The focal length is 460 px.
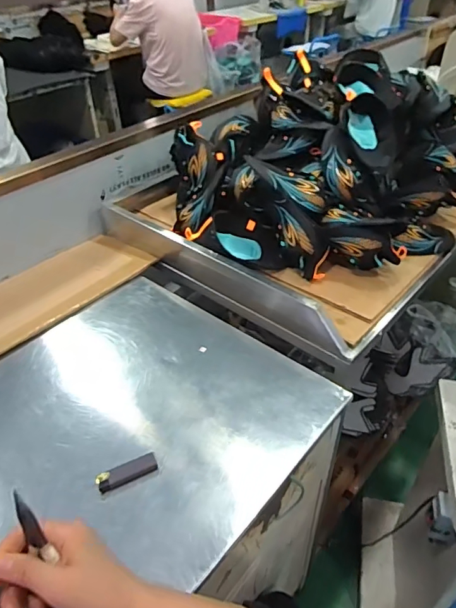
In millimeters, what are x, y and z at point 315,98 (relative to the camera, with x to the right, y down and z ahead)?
(202, -475, 1062)

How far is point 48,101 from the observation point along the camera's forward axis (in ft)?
8.004

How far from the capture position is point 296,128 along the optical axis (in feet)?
3.355

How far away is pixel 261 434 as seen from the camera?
0.654 meters

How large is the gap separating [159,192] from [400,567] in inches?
45.40

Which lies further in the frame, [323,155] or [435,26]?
[435,26]

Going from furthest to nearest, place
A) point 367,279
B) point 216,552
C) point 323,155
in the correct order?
point 323,155
point 367,279
point 216,552

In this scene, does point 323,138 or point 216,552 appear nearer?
point 216,552

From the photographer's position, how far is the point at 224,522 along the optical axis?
1.843ft

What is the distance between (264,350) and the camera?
0.781 meters

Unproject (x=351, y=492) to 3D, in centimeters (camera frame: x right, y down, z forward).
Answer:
(36.8, 56.0, 136.7)

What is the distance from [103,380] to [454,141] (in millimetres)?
1077

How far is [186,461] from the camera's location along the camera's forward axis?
0.621 m

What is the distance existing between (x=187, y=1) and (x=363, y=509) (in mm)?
2586

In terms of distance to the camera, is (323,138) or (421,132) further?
(421,132)

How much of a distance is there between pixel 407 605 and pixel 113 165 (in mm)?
1298

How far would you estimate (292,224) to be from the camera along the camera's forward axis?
84.6cm

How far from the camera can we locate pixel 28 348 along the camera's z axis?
0.796 metres

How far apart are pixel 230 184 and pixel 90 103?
204.3 centimetres

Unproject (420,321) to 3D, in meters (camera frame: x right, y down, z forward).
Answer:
(0.684, 0.062, 1.633)

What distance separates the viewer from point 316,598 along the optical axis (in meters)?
1.200

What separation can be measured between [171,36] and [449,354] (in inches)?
85.55

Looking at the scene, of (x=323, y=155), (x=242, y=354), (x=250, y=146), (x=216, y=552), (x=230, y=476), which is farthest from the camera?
(x=250, y=146)
